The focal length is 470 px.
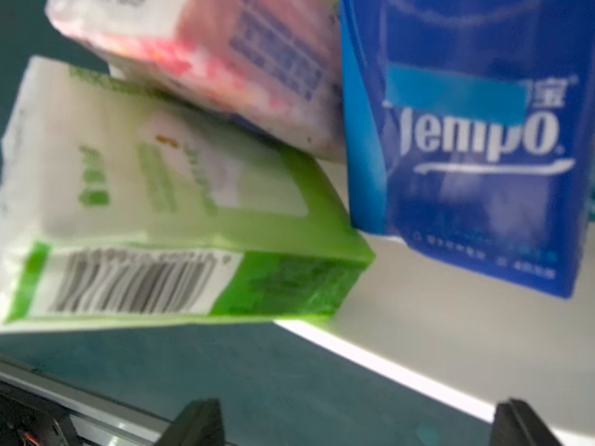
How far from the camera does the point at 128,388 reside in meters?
0.354

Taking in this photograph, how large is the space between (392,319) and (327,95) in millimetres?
55

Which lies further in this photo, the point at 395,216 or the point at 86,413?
the point at 86,413

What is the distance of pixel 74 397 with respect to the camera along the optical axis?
1.314 feet

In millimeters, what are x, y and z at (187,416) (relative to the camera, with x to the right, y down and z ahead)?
(-20, 33, 95)

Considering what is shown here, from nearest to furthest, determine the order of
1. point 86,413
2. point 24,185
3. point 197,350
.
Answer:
point 24,185
point 197,350
point 86,413

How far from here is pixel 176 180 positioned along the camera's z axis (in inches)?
3.73

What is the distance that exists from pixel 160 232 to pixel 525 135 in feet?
0.222

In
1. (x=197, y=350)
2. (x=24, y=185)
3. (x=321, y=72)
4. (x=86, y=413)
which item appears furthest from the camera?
(x=86, y=413)

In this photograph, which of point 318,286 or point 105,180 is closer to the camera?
point 105,180

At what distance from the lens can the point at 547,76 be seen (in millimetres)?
77

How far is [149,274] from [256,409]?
21.3cm

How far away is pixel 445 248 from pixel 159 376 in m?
0.266

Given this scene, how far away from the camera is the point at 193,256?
8.8 cm

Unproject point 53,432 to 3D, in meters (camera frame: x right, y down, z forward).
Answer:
(-0.202, 0.161, 0.437)

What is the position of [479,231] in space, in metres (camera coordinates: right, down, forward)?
(0.038, 0.001, 0.095)

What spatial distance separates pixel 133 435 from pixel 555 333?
0.345 metres

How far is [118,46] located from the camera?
0.091m

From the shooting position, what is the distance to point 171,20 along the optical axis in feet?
0.259

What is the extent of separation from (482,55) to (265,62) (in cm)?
4.1

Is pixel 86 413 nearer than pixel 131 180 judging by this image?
No

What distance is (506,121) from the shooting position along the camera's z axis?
0.084 metres

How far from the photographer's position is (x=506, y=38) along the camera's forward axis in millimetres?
78
